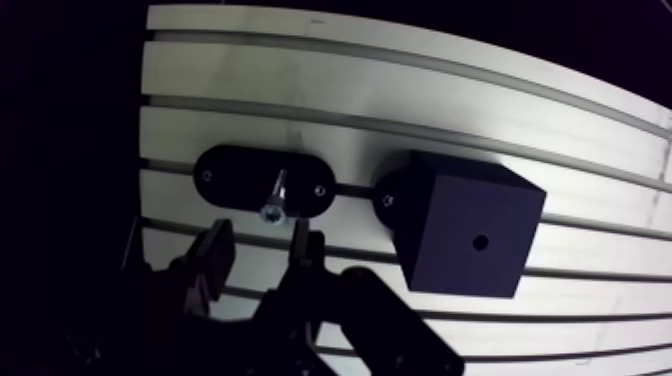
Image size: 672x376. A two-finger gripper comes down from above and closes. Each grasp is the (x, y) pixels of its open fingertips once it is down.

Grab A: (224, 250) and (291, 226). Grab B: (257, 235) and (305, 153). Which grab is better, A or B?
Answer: B

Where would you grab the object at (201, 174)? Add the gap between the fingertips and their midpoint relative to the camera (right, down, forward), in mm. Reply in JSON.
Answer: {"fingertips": [[267, 147], [268, 237]], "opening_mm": 62, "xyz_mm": [-43, -3, 253]}

